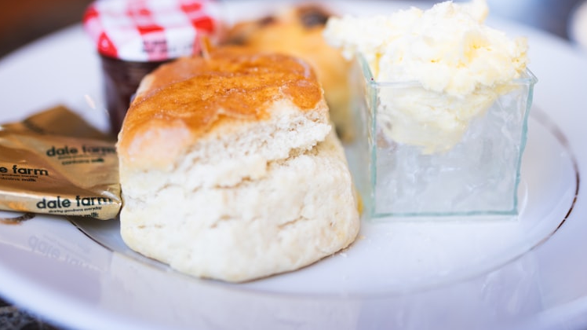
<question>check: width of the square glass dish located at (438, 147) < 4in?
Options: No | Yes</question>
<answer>Yes</answer>
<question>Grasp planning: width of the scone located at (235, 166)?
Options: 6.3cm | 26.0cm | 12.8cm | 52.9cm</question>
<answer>6.3cm</answer>
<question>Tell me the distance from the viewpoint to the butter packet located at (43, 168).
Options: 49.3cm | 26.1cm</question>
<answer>26.1cm</answer>
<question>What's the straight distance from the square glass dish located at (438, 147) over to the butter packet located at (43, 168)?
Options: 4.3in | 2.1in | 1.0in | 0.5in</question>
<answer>4.3in</answer>
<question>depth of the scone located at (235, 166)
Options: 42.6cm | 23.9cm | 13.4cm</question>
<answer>23.9cm</answer>
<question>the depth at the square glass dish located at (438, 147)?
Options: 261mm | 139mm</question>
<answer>261mm</answer>
